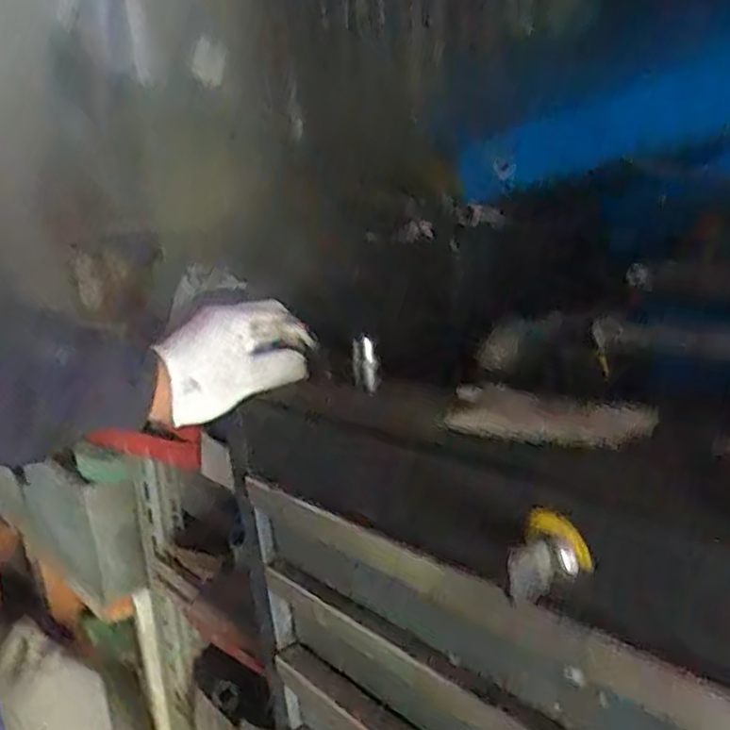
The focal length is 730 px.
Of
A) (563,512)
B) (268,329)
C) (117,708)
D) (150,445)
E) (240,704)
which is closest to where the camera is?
(563,512)

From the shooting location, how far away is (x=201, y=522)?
48.05 inches

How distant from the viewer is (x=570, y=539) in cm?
33.4

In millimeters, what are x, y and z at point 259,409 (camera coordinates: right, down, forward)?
(-79, 34, 551)

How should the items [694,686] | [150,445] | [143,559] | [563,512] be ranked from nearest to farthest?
[694,686] → [563,512] → [150,445] → [143,559]

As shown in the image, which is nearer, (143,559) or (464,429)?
(464,429)

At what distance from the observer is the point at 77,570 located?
1215 mm

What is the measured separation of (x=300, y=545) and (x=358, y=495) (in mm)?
116

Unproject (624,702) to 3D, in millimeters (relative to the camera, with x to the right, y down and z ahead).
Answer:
(120, 156, 337)

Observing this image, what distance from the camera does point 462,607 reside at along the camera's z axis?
40.4 centimetres

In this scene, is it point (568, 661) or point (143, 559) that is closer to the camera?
point (568, 661)

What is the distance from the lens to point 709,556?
0.974 ft

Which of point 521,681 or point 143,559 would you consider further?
point 143,559

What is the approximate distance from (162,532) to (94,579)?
146 millimetres

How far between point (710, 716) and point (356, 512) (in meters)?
0.23

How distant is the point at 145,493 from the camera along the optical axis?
45.62 inches

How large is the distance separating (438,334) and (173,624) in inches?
32.95

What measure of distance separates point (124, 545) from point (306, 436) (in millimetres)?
798

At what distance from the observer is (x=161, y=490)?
116.0 centimetres

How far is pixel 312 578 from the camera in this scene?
56.6 centimetres

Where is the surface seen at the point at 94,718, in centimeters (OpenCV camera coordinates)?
(-52.9, 69.2, 143.0)

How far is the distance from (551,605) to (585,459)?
72 millimetres

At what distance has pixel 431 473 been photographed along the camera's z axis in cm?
39.1
